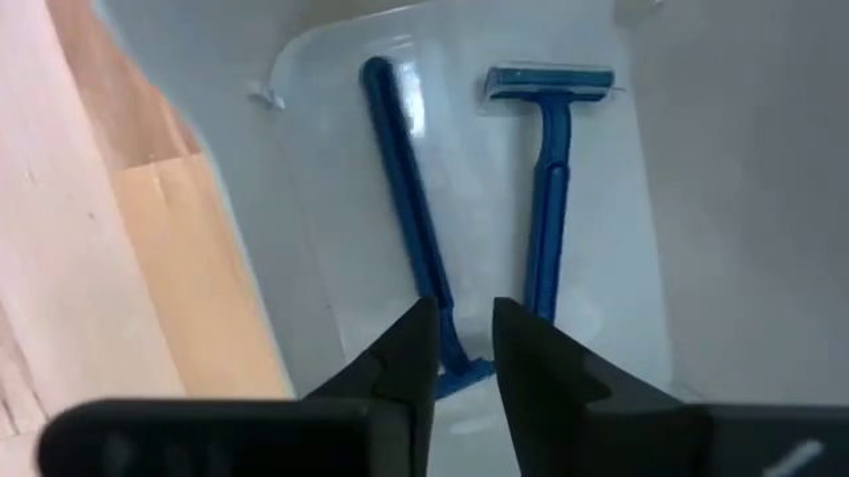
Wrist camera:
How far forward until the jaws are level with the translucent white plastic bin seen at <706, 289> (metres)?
0.037 m
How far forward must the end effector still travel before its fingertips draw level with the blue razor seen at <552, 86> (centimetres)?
5.5 cm
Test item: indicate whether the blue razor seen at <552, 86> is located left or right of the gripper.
Right
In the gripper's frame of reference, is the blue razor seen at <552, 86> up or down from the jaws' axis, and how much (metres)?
Up by 0.054 m
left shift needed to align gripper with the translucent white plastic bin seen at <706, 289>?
No
